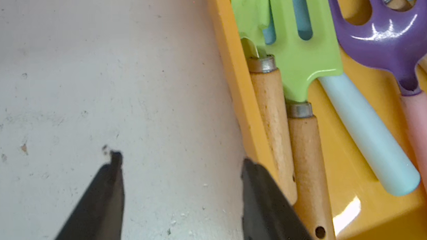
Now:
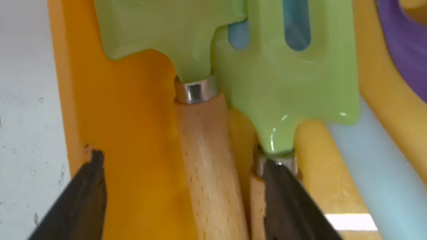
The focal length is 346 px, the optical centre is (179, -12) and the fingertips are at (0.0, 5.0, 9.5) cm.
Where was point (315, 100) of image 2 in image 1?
[320, 65]
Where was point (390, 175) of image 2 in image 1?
[354, 97]
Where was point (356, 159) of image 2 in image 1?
[337, 95]
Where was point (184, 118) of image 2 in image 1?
[264, 82]
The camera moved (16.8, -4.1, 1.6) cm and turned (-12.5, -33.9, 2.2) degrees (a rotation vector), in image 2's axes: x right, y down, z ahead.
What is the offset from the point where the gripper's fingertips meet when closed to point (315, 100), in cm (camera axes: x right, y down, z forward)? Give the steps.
In image 1: (320, 65)
Lens distortion: small
Corrected for the turn = (320, 65) rotated by (12.5, 33.9, -2.2) degrees = (683, -5)
Disparity in x = 683 - 315 = 368 px
Pixels from centre = 683 - 179 = 504 px
Depth = (focal length * move right - pixels from centre * move ahead) / disparity = (346 * 16.8 - 504 * 1.6) / 368 = (5812.8 - 806.4) / 368 = 5006.4 / 368 = 13.6 cm
Right of the camera ~ 5.4 cm
Down from the camera ~ 4.1 cm
Offset = (right, down, depth) - fingertips = (5.4, 4.1, 13.6) - (0.0, 5.0, 9.5) = (5.4, -0.9, 4.1) cm
Would the fingertips close on that exact spot? no
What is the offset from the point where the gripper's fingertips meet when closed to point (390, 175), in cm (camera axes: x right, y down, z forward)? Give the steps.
In image 1: (354, 97)
Lens distortion: small
Corrected for the turn = (354, 97) rotated by (12.5, 33.9, -2.2) degrees = (769, 51)
Disparity in x = 769 - 390 = 379 px
Pixels from centre = 769 - 179 = 590 px
Depth = (focal length * move right - pixels from centre * move ahead) / disparity = (346 * 16.8 - 590 * 1.6) / 379 = (5812.8 - 944) / 379 = 4868.8 / 379 = 12.8 cm
Right of the camera ~ 7.8 cm
Down from the camera ~ 6.5 cm
Offset = (right, down, depth) - fingertips = (7.8, 6.5, 12.8) - (0.0, 5.0, 9.5) = (7.8, 1.5, 3.3) cm
Would the fingertips close on that exact spot? no
